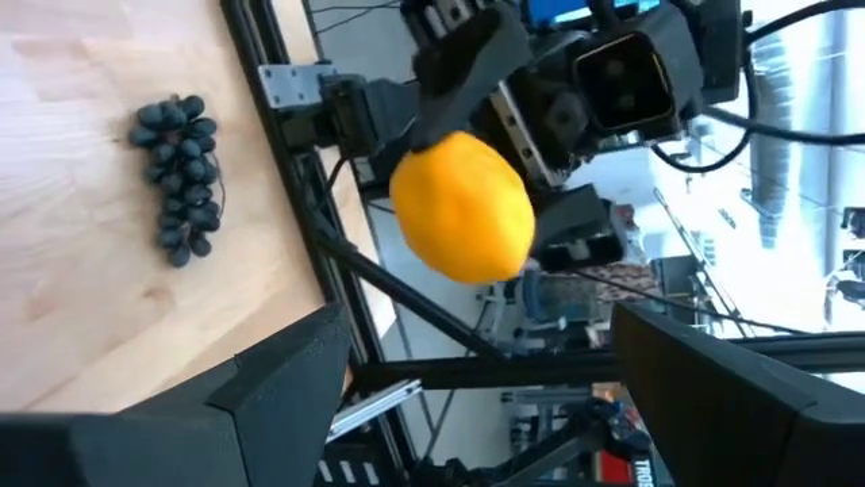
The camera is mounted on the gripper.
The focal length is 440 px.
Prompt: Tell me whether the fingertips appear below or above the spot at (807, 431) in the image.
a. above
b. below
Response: a.

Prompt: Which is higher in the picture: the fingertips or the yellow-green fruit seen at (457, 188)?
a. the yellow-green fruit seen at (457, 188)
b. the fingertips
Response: a.

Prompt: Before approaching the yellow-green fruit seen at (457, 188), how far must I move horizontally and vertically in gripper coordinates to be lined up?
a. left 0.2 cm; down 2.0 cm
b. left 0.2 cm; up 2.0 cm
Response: b.

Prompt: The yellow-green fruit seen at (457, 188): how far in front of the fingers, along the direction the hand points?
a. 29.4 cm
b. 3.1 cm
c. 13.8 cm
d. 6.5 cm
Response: d.

